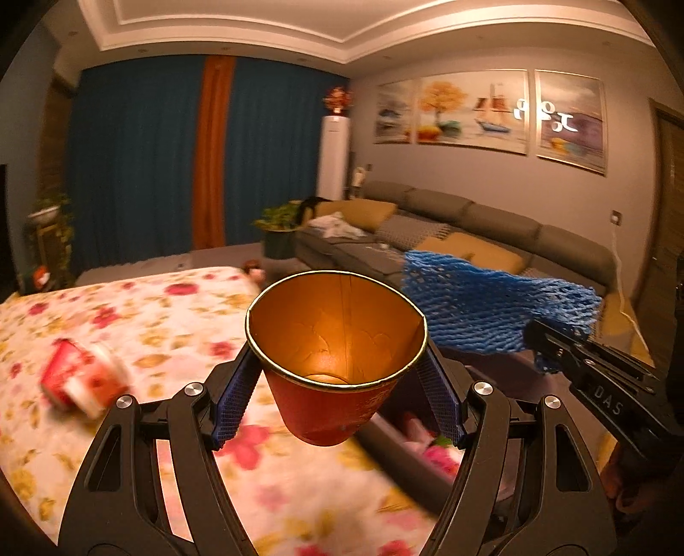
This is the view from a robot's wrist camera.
Question: Can you tell how far the floral cloth at 149,321 is from the camera?
Answer: approx. 0.36 m

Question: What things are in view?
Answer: Cups, gripper, blue netting, sofa, cushions, curtains, pictures, plants

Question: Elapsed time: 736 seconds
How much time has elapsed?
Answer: 736 seconds

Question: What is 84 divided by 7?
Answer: 12

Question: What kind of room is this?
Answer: It looks like a living room.

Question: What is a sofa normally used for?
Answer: Sitting and relaxing

